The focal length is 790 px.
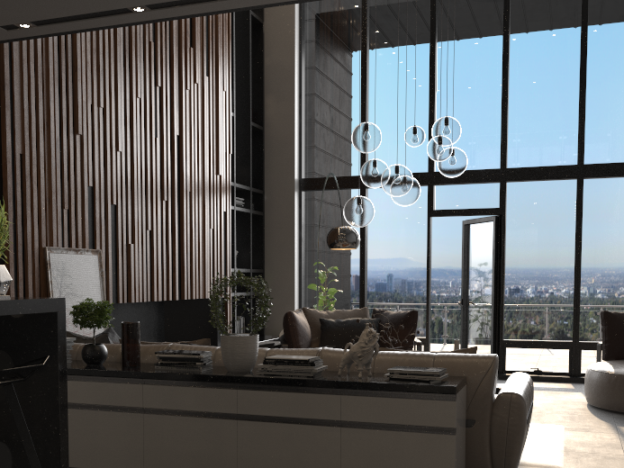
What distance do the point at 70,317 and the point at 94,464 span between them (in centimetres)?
176

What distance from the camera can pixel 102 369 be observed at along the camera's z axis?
4.39 meters

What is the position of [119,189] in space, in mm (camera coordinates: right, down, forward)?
(-1645, -378, 6749)

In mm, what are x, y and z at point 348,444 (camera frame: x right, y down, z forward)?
(190, 1065, 3924)

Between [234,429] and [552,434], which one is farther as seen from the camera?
[552,434]

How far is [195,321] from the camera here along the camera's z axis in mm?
8541

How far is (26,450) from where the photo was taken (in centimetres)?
245

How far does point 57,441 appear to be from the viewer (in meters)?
2.74

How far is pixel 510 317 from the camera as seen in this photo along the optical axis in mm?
9693

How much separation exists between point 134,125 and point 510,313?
16.9ft

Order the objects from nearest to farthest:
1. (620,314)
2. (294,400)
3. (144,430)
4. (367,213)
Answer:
(294,400) → (144,430) → (367,213) → (620,314)

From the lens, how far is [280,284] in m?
10.3

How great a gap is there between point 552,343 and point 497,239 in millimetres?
1401

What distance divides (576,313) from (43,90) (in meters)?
6.47

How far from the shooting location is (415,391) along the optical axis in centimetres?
383

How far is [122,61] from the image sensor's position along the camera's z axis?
6.90 m

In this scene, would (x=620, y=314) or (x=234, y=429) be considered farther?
(x=620, y=314)

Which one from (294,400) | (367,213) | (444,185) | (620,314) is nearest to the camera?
(294,400)

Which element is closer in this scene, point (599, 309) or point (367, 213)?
point (367, 213)

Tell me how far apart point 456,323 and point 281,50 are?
635 cm

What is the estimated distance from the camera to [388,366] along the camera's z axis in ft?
14.1

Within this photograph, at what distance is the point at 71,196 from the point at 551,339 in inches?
238

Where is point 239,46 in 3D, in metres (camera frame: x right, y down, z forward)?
(-0.91, -2.31, 10.15)
